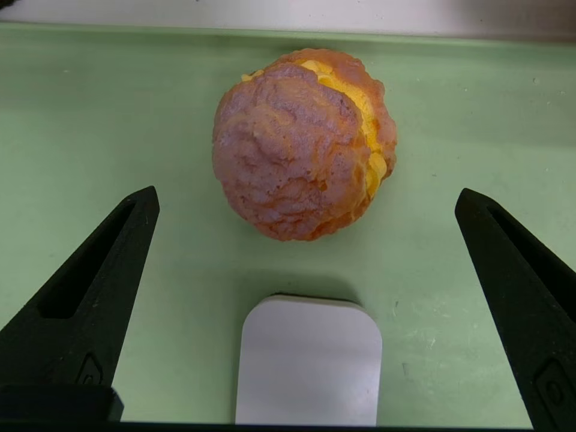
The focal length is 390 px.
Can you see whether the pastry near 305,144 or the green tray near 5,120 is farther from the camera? the green tray
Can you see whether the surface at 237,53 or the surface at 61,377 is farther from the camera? the surface at 237,53
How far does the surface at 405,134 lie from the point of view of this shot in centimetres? 18.3 centimeters
